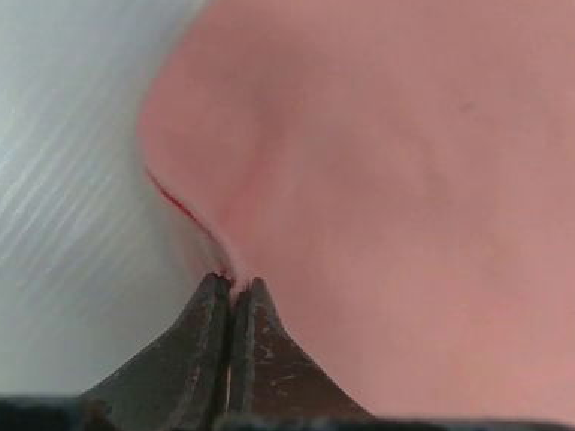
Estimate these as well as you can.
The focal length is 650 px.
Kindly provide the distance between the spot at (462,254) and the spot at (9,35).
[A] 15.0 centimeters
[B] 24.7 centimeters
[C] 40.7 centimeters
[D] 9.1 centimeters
[A]
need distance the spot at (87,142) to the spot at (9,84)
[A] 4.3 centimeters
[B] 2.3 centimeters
[B]
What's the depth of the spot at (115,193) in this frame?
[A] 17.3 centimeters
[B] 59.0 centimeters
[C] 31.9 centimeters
[A]
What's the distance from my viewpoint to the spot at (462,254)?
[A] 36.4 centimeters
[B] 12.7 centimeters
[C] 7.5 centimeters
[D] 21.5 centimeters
[D]
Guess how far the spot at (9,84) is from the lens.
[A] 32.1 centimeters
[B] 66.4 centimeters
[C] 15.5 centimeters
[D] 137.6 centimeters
[C]
